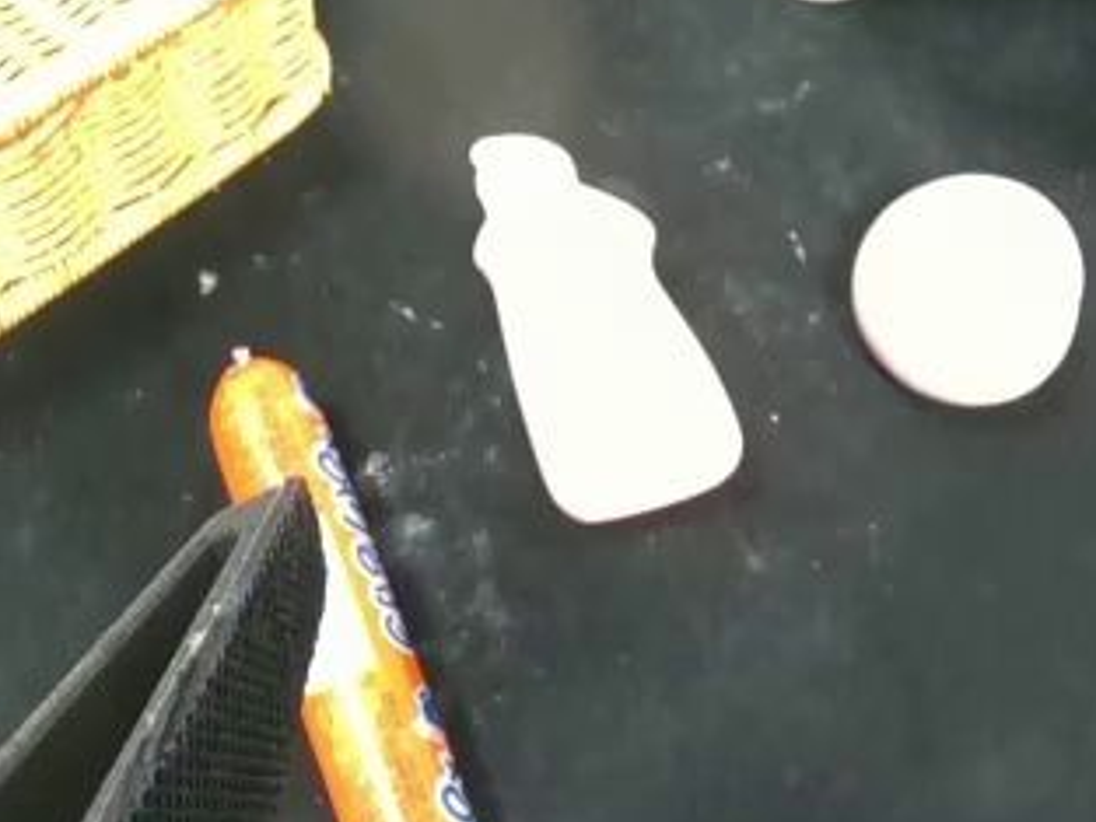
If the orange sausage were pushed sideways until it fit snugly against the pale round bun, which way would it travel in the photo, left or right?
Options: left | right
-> right
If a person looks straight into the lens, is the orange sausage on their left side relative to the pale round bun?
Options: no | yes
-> no
